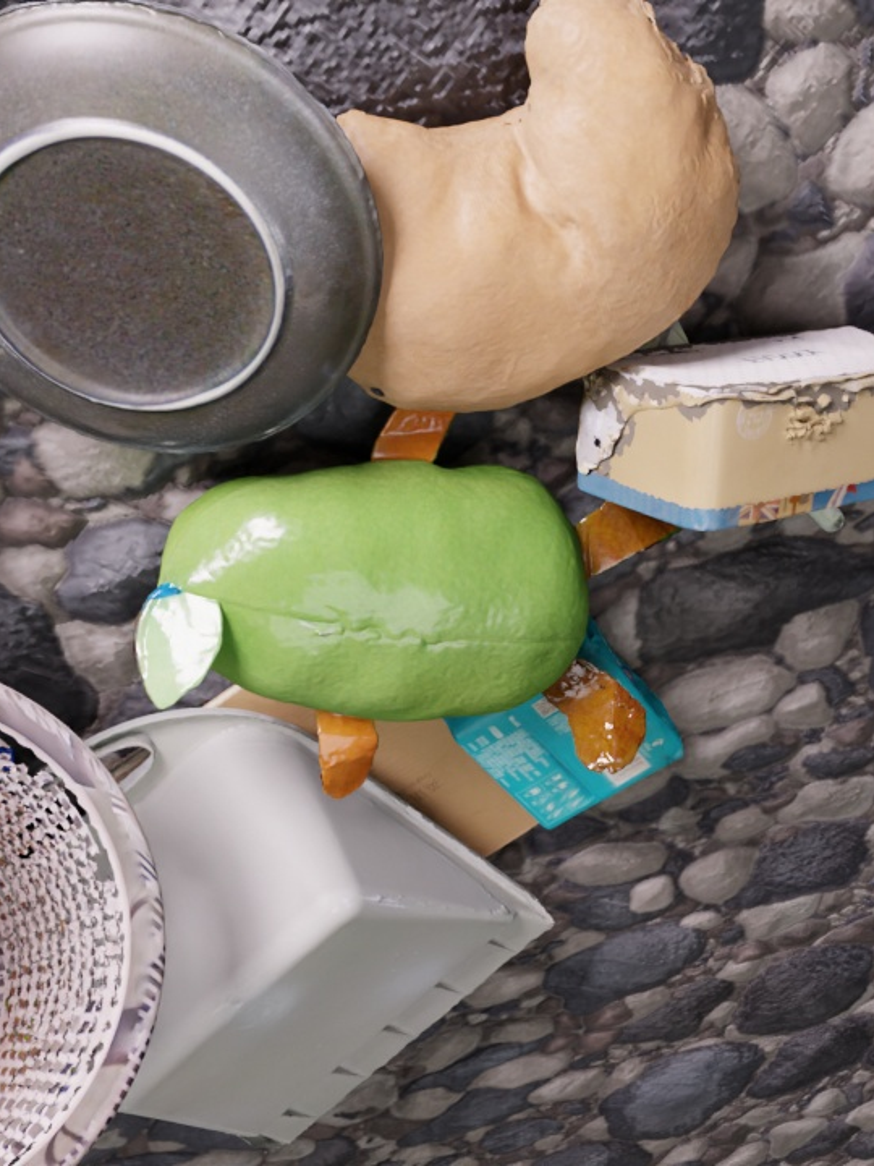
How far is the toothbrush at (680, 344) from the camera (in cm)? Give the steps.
Edges: (651, 340), (835, 531)
Physical span across the view: about 12.7 cm
Span in the image = sqrt((835 - 651)^2 + (531 - 340)^2) = 265 px
Focal length: about 1490 px
Distance from the camera = focal length * physical span / span in the image = 1490 * 12.7 / 265 = 71.4 cm
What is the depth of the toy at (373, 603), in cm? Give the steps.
Edges: (169, 531), (673, 531)
Physical span across the view: about 22.5 cm
Span in the image = 673 - 169 = 504 px
Distance from the camera = focal length * physical span / span in the image = 1490 * 22.5 / 504 = 66.5 cm
